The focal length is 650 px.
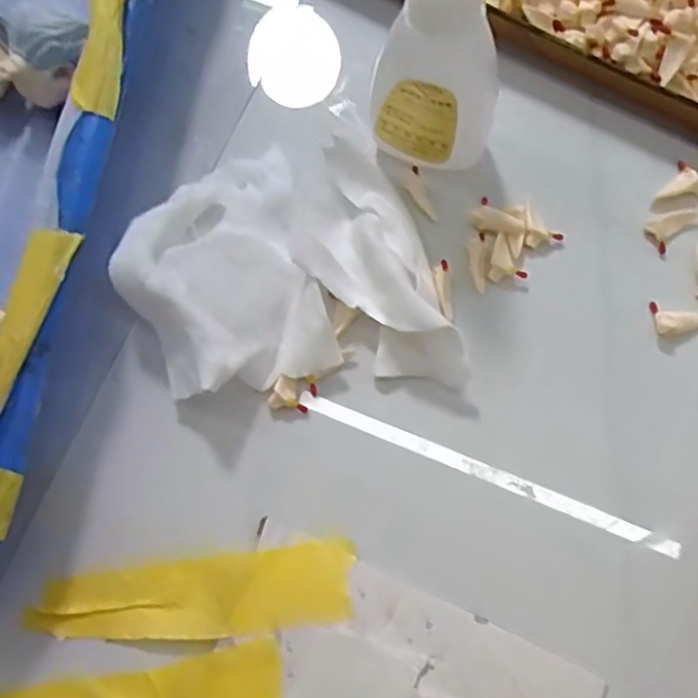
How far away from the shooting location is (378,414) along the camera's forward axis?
0.591 feet

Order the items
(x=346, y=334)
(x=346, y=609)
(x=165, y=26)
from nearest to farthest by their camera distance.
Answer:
(x=346, y=609) → (x=346, y=334) → (x=165, y=26)

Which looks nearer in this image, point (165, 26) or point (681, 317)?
point (681, 317)

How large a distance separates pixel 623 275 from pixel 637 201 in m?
0.025

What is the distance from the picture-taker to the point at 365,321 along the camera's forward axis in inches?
7.23

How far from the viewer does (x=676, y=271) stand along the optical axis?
7.37 inches

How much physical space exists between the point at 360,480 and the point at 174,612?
5.9cm

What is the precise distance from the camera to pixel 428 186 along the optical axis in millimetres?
193

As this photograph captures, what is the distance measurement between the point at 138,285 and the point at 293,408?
5.1 centimetres

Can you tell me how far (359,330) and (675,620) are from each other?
0.369 feet

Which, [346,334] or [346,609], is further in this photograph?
[346,334]

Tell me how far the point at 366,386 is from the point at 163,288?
0.195ft

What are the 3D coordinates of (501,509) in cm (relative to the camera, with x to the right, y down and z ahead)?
(4.1, 4.3, 17.2)

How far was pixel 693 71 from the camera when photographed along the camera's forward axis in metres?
0.191

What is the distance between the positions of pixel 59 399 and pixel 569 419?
0.135 metres

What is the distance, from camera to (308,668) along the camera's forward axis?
158 mm

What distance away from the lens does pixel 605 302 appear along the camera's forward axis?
18.6 cm

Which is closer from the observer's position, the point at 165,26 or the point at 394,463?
the point at 394,463

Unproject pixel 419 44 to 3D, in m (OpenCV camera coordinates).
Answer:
(0.017, -0.073, 0.161)

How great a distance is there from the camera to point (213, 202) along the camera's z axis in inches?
7.72

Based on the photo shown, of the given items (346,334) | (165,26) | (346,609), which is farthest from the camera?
(165,26)

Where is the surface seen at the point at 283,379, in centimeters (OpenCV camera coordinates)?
(-1.8, 0.9, 18.0)

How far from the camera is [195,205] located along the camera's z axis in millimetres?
192
